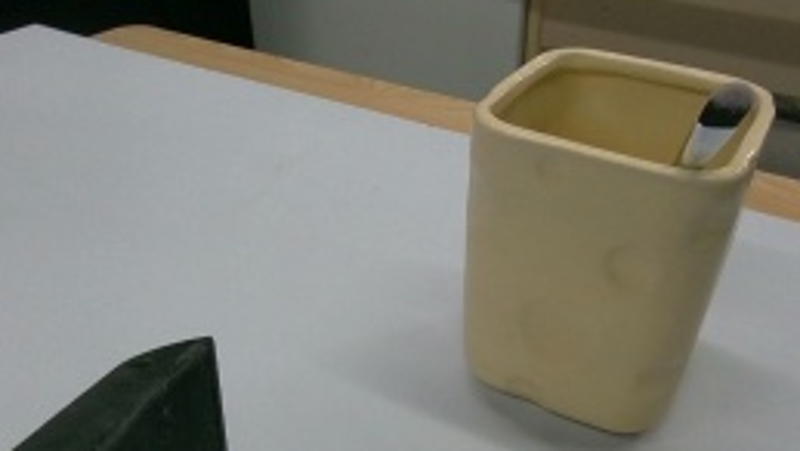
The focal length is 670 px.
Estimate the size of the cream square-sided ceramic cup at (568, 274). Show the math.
Actual size ~ 12.5 cm
Edges: (527, 396), (642, 60)
Size in the image = sqrt((642 - 527)**2 + (396 - 60)**2) = 355 px
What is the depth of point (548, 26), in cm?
143.0
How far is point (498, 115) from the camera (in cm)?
20.9
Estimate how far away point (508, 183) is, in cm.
19.6
